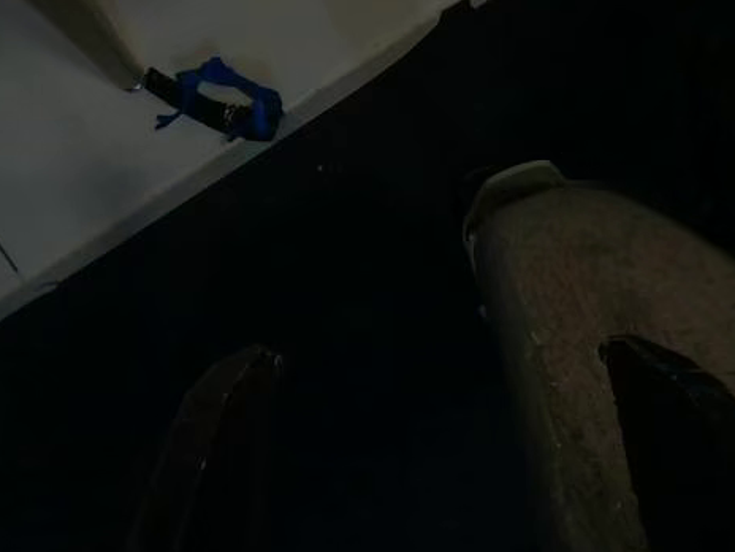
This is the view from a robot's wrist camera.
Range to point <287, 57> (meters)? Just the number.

0.388

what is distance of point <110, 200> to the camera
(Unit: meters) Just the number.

0.400

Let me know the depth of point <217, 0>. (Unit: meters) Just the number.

0.377

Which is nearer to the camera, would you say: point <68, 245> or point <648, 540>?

point <648, 540>

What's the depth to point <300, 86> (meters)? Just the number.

0.392

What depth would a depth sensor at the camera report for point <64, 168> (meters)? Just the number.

0.394

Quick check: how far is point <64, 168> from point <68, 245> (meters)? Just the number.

0.048

